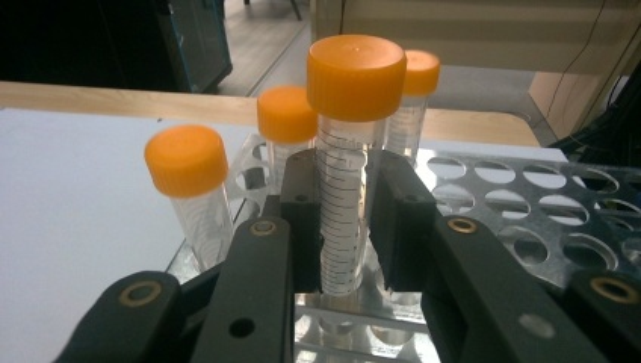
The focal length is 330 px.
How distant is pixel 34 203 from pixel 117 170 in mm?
63

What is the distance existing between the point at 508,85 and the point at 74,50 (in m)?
2.162

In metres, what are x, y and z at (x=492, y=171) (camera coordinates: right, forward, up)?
(0.090, 0.172, 0.005)

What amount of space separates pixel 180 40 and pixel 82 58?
0.394 metres

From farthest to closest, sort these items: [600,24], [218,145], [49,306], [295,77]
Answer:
[295,77] → [600,24] → [49,306] → [218,145]

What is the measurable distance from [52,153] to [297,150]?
32.4 cm

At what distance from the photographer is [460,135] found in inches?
13.96

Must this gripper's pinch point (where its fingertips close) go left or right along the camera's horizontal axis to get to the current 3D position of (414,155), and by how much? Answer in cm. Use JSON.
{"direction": "right", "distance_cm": 3.8}

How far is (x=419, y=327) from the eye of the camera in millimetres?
98

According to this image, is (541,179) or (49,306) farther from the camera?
(49,306)

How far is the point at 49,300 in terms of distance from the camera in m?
0.195

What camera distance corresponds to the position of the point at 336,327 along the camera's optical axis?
4.89 inches

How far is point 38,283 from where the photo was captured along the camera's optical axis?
0.204 meters

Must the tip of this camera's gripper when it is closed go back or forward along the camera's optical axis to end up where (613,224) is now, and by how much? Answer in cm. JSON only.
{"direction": "forward", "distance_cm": 2.5}

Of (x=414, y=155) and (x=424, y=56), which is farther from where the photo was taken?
(x=414, y=155)

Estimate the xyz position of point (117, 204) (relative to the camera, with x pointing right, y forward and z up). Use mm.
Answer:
(-159, 256, -19)

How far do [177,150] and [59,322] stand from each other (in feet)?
0.559

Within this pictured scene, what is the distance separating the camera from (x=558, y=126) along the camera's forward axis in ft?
4.929

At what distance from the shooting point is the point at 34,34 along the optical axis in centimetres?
108.3

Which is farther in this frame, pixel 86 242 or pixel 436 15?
pixel 436 15

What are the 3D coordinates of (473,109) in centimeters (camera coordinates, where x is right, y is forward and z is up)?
(81.6, 174.0, 38.0)

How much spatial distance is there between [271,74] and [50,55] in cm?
120.7

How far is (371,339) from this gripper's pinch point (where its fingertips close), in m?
0.057

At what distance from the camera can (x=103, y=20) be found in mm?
1147

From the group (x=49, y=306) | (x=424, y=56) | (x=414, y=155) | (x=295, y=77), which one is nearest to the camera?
(x=424, y=56)

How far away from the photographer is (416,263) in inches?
3.15

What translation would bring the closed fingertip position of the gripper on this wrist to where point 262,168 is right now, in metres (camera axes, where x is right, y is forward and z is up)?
(-0.038, 0.056, 0.013)
